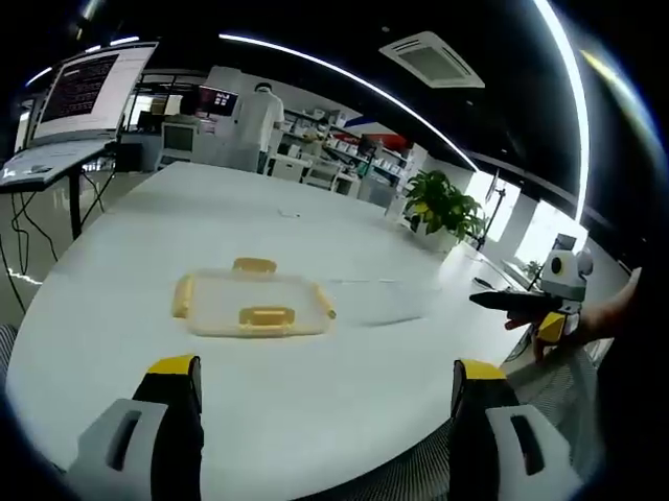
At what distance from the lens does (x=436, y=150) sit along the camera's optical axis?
5867 mm

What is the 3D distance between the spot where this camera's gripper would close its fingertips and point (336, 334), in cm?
15.4

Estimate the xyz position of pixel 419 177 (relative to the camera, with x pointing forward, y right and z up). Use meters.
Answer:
(0.860, 0.382, 0.347)

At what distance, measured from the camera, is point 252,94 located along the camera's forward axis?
2008 mm

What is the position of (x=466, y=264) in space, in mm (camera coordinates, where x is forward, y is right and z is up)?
(952, 671, -32)

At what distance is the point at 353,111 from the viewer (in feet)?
16.825

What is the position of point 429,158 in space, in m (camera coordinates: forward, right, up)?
(6.333, 3.260, 3.339)

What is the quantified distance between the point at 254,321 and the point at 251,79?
6012mm

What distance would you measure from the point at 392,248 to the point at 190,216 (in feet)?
1.886

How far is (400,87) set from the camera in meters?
3.214

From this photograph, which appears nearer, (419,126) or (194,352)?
(194,352)

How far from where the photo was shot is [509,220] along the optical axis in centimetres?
417.8

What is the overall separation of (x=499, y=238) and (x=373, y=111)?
4.635m

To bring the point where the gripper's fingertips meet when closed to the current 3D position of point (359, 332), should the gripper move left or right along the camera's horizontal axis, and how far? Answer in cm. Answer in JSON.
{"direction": "right", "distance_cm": 4.0}

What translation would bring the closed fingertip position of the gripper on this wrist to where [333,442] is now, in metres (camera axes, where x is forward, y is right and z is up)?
(0.018, 0.005, -0.109)

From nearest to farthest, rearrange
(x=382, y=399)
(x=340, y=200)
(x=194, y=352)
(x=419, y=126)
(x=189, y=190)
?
(x=194, y=352) < (x=382, y=399) < (x=189, y=190) < (x=340, y=200) < (x=419, y=126)

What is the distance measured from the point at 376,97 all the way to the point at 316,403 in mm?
5701

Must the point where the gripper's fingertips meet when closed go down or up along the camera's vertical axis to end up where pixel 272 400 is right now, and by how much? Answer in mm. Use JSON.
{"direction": "down", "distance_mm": 76}

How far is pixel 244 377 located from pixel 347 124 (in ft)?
20.970

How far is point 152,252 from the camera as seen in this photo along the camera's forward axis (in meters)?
0.259

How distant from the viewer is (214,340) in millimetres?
194

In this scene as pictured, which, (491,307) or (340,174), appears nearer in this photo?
(491,307)

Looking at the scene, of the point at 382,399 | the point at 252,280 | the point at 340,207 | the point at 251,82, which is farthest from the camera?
the point at 251,82

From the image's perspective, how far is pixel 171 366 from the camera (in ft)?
0.244

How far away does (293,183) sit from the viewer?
1.123 meters

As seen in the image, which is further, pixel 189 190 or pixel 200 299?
pixel 189 190

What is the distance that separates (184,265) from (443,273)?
0.702 meters
